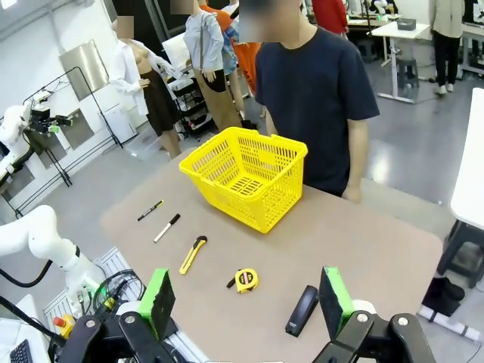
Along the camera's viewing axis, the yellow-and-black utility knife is 84.7 centimetres out.
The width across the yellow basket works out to 36.8 centimetres.
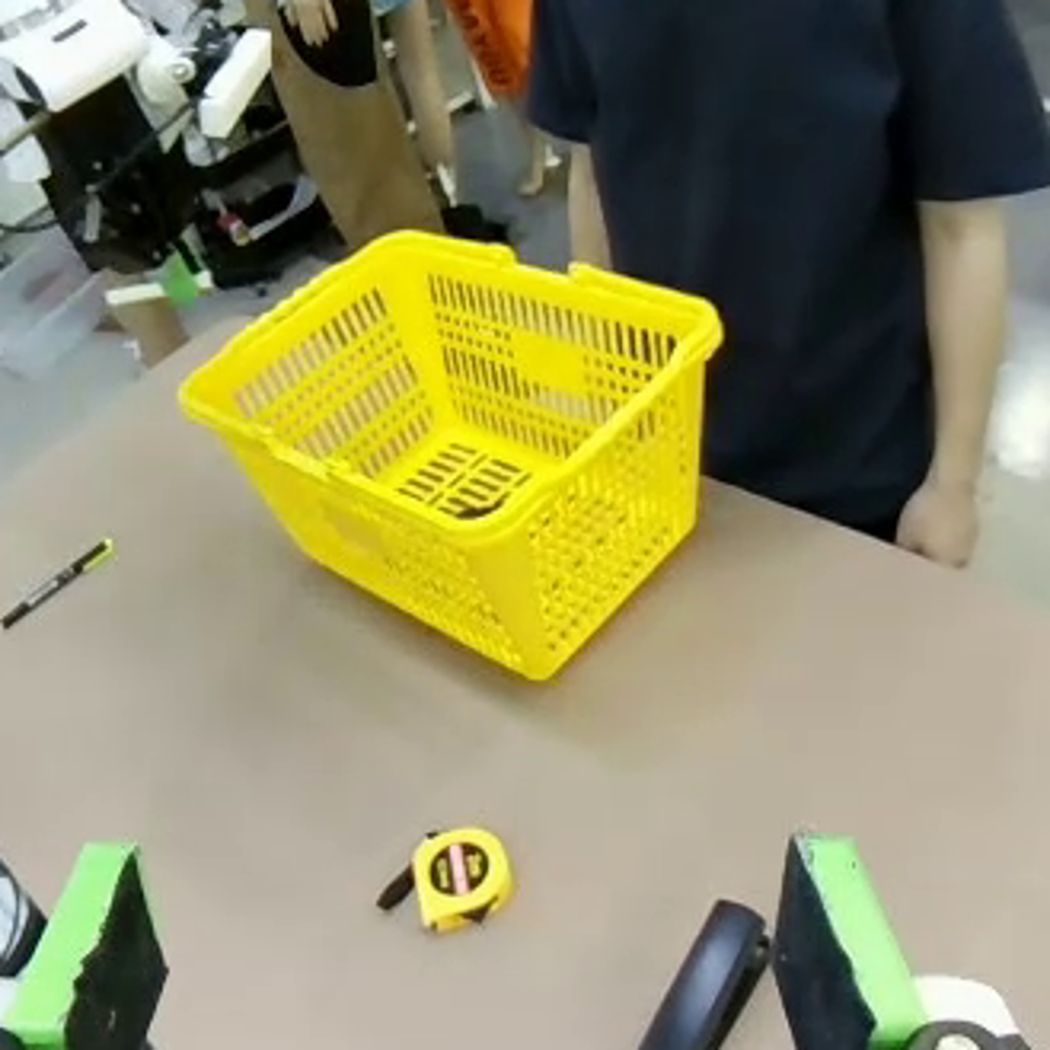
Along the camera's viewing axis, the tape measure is 68.3 centimetres out.
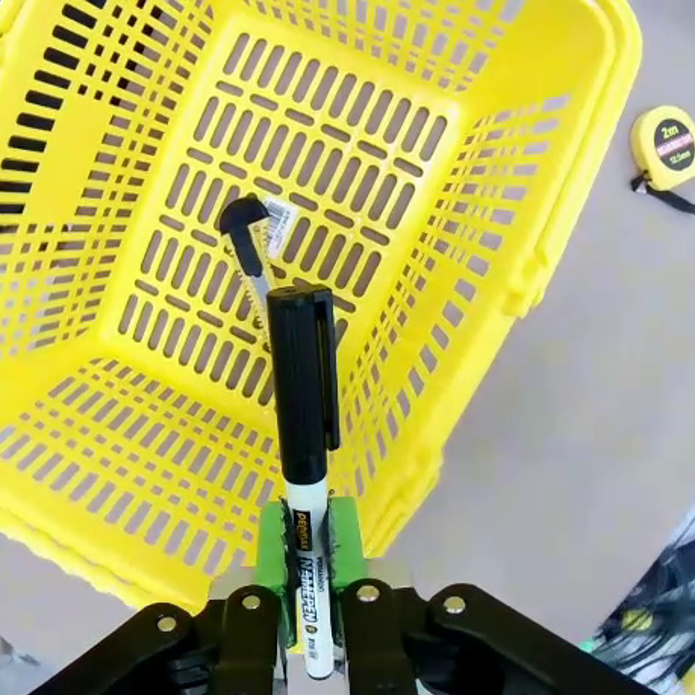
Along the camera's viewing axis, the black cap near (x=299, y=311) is 12.2 centimetres out.
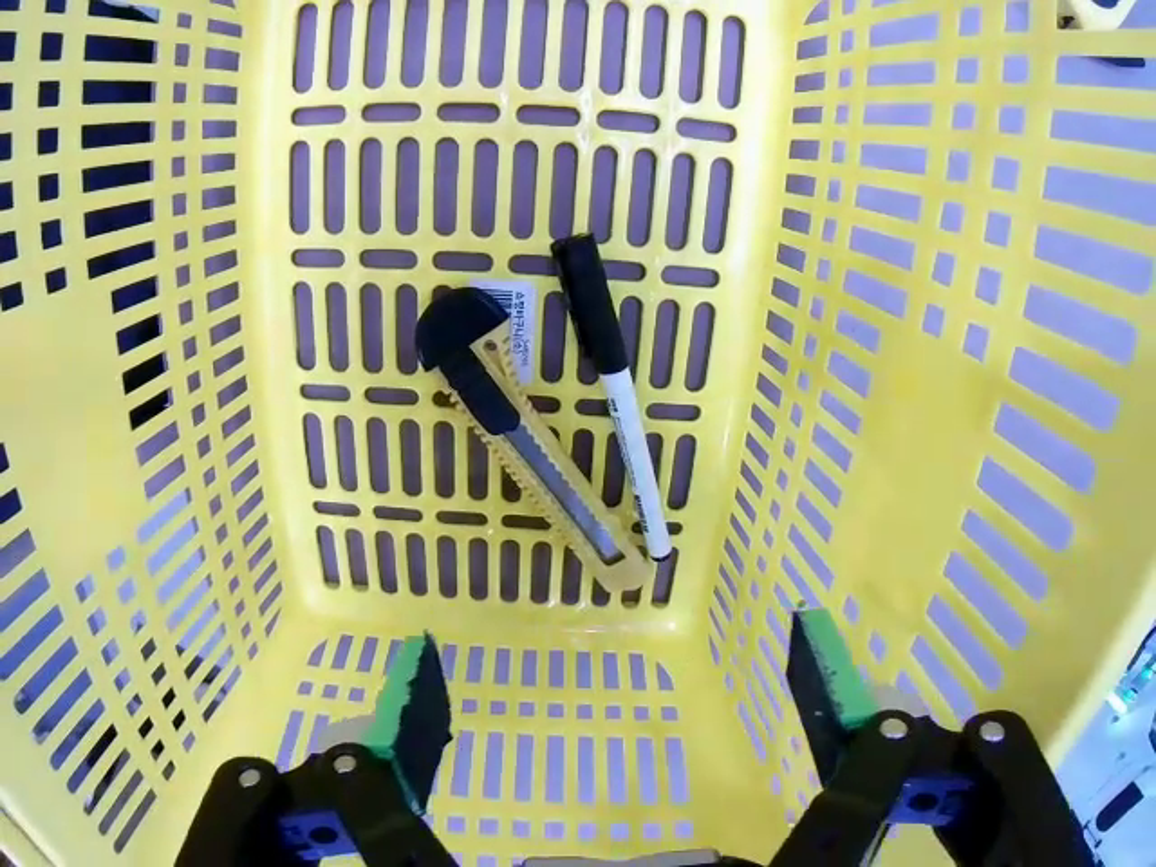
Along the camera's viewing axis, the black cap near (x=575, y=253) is 21.2 centimetres out.
